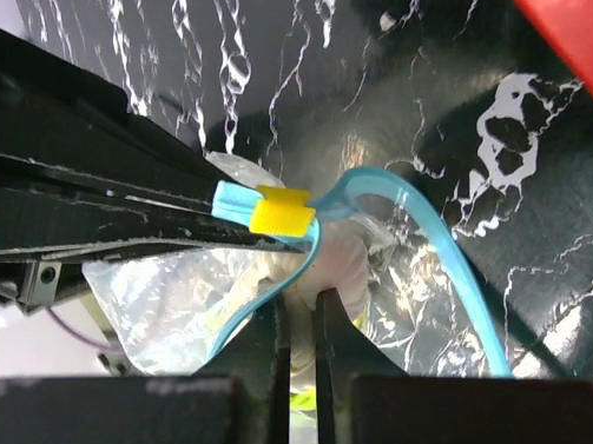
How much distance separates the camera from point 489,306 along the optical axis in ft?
0.66

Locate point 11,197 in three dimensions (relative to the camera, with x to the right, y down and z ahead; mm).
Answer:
(-61, -5, 100)

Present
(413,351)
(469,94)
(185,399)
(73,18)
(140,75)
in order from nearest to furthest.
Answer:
(185,399) → (469,94) → (413,351) → (140,75) → (73,18)

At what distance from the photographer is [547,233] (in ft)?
0.54

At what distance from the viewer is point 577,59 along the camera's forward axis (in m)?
0.06

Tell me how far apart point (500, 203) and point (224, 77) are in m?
0.17

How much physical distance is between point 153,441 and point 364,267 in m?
0.12

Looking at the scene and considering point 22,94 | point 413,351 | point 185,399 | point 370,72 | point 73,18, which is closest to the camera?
point 185,399

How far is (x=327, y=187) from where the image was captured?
250 mm

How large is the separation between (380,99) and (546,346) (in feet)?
0.41

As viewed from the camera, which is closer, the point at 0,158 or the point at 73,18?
the point at 0,158

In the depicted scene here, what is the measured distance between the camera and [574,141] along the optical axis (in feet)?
0.47

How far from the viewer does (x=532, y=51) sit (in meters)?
0.14

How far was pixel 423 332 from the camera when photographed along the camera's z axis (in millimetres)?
239

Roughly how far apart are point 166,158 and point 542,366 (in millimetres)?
177

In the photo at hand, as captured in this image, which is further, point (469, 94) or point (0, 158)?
point (469, 94)

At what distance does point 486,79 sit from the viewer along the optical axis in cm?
15.6

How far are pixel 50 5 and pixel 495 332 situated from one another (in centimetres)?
46.9

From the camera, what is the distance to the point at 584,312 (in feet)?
0.55

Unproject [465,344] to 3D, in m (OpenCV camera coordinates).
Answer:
(0.083, 0.060, 0.222)

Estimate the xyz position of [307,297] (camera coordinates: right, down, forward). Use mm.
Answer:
(3, 21, 127)

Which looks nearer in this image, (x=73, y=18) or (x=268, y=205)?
(x=268, y=205)

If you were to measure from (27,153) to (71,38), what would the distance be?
15.68 inches
